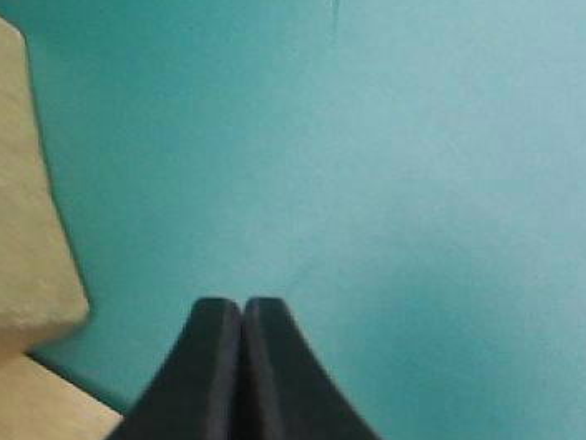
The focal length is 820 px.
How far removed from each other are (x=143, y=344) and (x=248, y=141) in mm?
75

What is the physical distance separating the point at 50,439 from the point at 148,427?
207 millimetres

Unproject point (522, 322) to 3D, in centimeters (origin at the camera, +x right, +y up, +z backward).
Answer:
(6.8, -3.0, -25.6)

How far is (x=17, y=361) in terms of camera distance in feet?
0.909

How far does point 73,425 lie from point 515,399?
0.139m

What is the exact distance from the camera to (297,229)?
26.8cm

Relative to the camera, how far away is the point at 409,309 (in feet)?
0.857

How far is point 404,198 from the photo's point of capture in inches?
10.36

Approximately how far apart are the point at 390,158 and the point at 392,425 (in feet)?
0.268

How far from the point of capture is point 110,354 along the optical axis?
0.901ft

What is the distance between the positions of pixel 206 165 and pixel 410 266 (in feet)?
0.242

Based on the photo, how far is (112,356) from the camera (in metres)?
0.275

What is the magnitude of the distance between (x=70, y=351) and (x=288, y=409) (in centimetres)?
20.3

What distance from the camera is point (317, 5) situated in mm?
270

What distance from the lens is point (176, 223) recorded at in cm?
27.4

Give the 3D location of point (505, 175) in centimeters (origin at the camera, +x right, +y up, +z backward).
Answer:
(6.5, 1.4, -25.9)

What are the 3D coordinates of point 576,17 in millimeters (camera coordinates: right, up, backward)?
(88, 63, -259)

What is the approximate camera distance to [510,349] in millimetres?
256
